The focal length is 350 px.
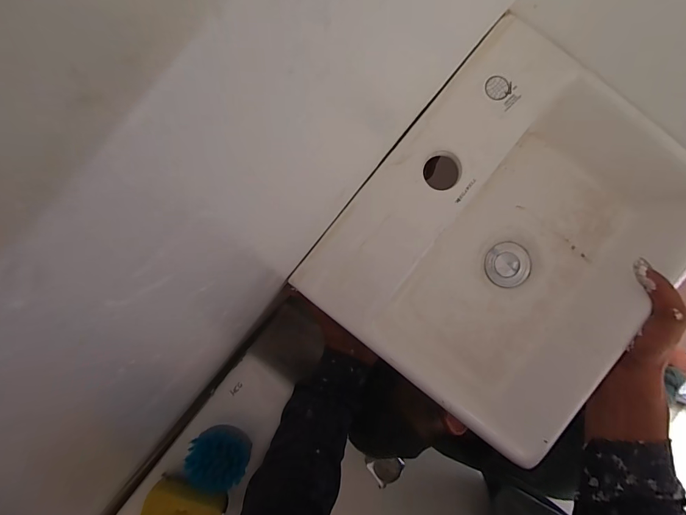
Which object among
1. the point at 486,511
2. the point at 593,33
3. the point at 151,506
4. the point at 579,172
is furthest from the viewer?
the point at 486,511

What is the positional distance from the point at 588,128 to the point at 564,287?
0.176 m

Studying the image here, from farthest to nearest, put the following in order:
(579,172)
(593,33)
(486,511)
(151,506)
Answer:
(486,511), (579,172), (151,506), (593,33)

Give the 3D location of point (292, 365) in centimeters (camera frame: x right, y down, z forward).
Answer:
(-6.2, 13.4, 43.5)

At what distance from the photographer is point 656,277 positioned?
0.331 metres

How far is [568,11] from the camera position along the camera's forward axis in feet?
1.036

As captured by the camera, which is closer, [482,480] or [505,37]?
[505,37]

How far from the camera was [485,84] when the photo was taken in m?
0.335

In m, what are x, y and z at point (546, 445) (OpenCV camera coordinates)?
(0.192, 0.177, 0.330)

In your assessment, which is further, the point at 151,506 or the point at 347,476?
the point at 347,476

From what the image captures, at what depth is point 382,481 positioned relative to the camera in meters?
0.718

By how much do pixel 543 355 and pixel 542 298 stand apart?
0.066 meters

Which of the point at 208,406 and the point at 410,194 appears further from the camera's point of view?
the point at 208,406

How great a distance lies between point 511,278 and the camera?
41.7 centimetres

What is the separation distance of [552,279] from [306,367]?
0.315 m

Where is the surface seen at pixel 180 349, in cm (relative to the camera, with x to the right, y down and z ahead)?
(-17.1, 9.7, 36.9)

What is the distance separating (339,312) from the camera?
328mm

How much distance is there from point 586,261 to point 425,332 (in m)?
0.209

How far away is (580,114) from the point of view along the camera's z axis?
36.8cm

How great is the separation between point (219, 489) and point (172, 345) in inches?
6.28

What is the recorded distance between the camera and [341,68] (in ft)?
1.041

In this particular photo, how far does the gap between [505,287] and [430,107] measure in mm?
226

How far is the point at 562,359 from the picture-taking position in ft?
1.248
